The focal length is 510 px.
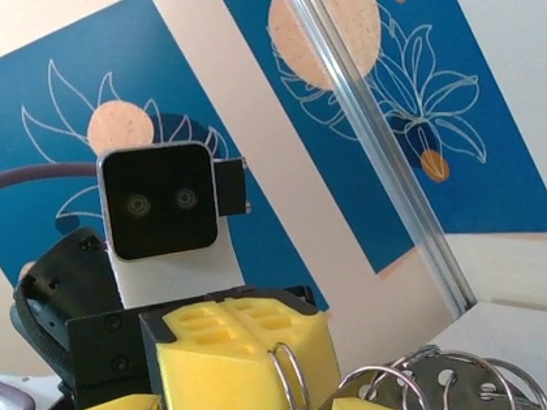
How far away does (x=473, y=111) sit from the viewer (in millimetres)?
749

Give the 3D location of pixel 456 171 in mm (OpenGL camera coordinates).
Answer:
(290, 53, -839)

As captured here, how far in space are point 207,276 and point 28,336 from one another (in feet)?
0.432

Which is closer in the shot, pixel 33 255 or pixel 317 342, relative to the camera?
pixel 317 342

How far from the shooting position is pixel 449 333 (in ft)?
2.888

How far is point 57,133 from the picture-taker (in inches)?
30.04

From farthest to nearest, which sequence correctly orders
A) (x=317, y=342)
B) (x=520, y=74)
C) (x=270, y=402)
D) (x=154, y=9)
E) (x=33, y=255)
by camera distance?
(x=154, y=9)
(x=33, y=255)
(x=520, y=74)
(x=317, y=342)
(x=270, y=402)

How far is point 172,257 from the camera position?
0.193m

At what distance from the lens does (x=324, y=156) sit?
36.12 inches

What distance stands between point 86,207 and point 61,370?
0.538 m

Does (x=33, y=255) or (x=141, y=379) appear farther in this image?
(x=33, y=255)

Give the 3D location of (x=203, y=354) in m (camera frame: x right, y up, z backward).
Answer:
(-0.017, -0.037, -0.123)

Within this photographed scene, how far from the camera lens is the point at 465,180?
0.833m

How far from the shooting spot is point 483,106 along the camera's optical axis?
0.728 metres

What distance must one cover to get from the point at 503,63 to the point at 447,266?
1.372 ft

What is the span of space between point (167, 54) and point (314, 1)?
26.9 cm

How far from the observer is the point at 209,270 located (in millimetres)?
199

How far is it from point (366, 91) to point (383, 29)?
0.127 meters

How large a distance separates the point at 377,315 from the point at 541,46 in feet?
1.675

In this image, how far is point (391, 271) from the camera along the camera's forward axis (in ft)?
3.116

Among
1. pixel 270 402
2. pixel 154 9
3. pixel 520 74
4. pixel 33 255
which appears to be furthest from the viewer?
pixel 154 9

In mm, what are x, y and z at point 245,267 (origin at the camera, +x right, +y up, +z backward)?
(-47, -105, -850)

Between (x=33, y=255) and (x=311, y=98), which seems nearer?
(x=33, y=255)
